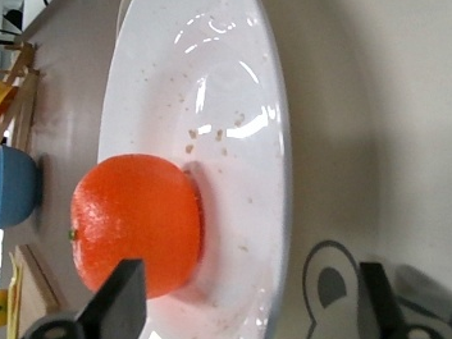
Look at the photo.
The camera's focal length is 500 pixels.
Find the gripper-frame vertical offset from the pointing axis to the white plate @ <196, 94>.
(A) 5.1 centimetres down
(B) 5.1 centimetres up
B
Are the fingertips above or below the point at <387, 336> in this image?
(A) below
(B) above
B
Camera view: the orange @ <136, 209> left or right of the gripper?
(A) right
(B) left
B
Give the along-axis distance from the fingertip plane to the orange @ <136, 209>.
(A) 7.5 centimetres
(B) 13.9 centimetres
A
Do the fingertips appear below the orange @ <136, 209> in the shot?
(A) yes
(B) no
A
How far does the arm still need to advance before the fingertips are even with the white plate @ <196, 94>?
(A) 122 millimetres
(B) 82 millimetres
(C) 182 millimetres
A
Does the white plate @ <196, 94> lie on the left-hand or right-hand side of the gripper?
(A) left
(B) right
A
